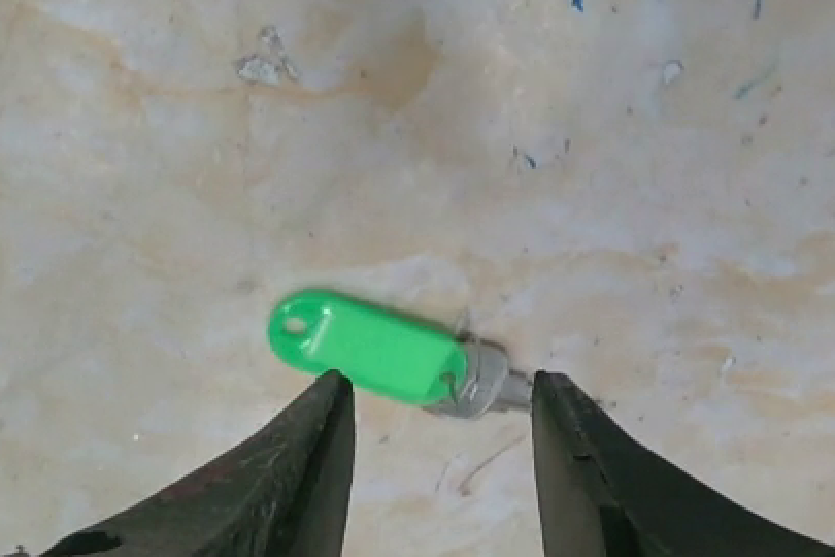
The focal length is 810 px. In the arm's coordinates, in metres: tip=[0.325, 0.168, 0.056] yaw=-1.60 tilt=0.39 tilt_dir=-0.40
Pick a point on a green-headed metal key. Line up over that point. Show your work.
Green-headed metal key: at (392, 355)
Going straight down, the gripper lands at: (422, 270)
Offset right in the picture ~ -0.008 m
Offset up in the picture ~ -0.021 m
Picture right, in the arm's axes = (cos(yaw), sin(yaw)) = (cos(-1.60), sin(-1.60)) = (-0.029, -1.000)
Picture up, in the arm's axes = (-sin(yaw), cos(yaw)) = (1.000, -0.029)
Move = offset right * picture right + offset up * picture up = -0.008 * (-0.029, -1.000) + (-0.021) * (1.000, -0.029) = (-0.021, 0.009) m
Goal = tip + move = (0.325, 0.168) + (-0.021, 0.009) = (0.304, 0.177) m
Distance to move = sqrt((-0.021)**2 + 0.009**2) = 0.023 m
Lined up before moving (within 0.02 m)? 0.023 >= 0.02, so no
